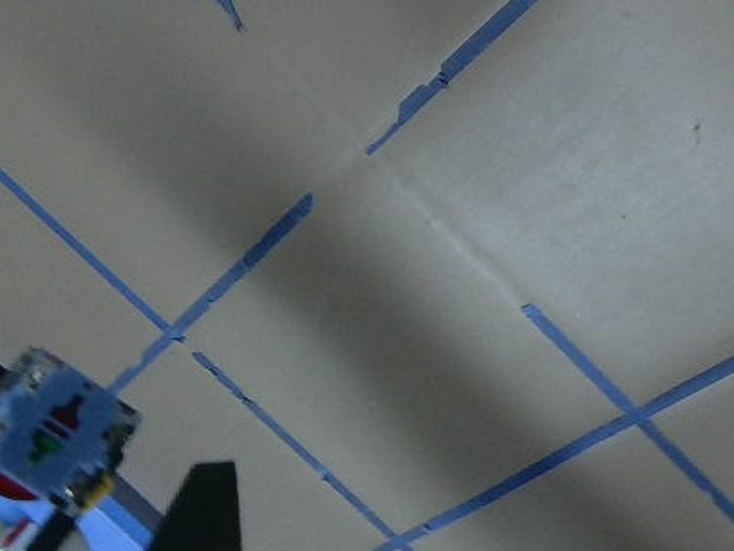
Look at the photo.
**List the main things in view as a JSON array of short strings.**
["blue tape strips", "beige surface", "circuit board"]

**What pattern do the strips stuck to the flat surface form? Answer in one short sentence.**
They form a rough grid of crossing lines with some gaps.

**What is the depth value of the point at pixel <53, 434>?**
235 millimetres

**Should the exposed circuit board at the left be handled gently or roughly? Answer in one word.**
Gently

